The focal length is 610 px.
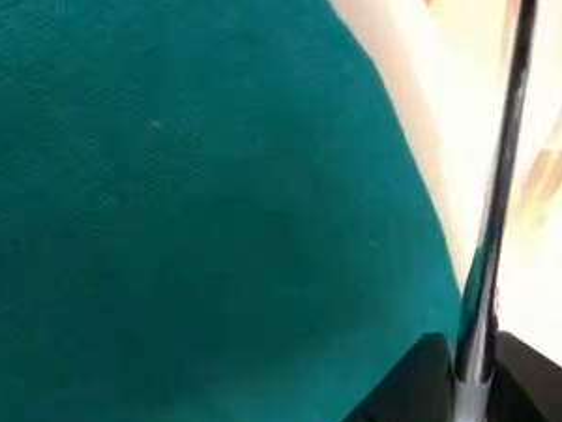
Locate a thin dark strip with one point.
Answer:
(506, 134)

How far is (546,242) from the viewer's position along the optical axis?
0.244 m

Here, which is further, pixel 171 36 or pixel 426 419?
pixel 171 36

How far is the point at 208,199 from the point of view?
11.2 cm

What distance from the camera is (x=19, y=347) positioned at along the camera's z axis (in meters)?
0.090

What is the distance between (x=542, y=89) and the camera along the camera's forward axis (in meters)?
0.240

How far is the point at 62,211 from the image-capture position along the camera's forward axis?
95mm

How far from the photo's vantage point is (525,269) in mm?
226

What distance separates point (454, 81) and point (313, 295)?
0.302 feet

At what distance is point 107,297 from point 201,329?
18 mm

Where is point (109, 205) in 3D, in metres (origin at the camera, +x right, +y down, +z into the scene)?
(-0.026, -0.001, 0.100)

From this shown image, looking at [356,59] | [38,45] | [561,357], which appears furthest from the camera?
[561,357]

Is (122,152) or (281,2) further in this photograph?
(281,2)

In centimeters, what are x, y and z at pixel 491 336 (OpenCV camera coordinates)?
(3.3, 2.0, 9.1)

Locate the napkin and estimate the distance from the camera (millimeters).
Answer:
[68, 190], 95 millimeters

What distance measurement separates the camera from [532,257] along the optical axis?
0.233m

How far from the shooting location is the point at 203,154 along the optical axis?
0.111 metres

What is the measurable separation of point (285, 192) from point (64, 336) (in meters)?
0.050

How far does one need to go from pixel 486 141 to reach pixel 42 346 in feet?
0.510
